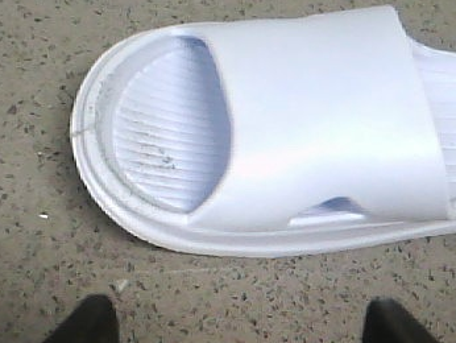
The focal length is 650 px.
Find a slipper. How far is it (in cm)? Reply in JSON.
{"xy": [326, 132], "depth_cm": 22.7}
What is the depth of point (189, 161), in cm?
23.0
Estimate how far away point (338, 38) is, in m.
0.247
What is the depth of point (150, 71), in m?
0.241
